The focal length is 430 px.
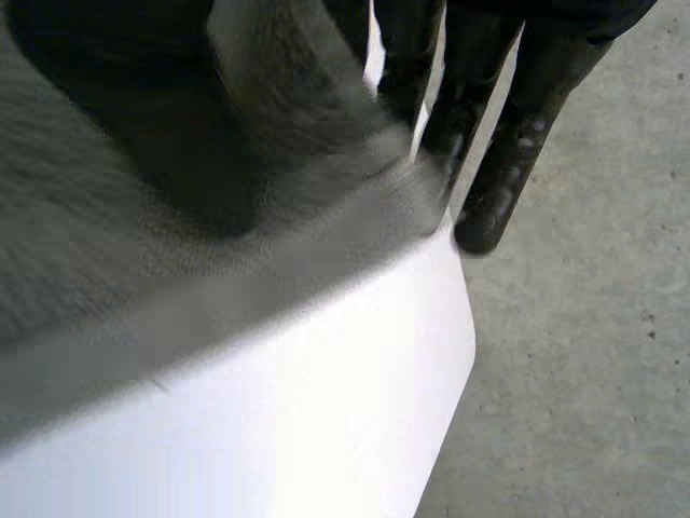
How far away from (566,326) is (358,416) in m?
0.38

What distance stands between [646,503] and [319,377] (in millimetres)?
581

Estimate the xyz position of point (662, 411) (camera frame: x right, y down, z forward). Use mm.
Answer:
(400, 194, 523)

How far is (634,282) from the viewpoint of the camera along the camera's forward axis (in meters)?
0.50

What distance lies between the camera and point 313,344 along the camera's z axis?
0.840 ft

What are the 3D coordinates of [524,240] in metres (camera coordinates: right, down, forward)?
(0.235, -0.020, 0.544)

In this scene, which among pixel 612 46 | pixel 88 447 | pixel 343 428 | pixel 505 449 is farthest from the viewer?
pixel 505 449

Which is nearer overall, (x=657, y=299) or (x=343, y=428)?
(x=343, y=428)

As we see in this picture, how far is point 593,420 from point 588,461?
0.221 ft

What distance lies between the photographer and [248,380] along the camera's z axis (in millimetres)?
208

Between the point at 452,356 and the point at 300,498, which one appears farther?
the point at 452,356

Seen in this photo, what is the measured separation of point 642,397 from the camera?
530 mm

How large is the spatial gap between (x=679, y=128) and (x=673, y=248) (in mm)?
130

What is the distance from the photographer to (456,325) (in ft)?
1.72

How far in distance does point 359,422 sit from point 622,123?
0.43 m

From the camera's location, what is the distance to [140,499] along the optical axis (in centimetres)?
15.6

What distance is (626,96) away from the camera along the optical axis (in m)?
0.45

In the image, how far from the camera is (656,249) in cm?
48.0

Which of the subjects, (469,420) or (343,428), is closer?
(343,428)

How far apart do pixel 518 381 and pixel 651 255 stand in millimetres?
239

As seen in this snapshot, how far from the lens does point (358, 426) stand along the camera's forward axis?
0.29 meters

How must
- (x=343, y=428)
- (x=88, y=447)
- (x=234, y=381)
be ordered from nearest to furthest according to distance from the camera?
(x=88, y=447), (x=234, y=381), (x=343, y=428)

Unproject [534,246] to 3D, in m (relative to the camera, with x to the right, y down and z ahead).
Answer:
(0.246, -0.011, 0.540)
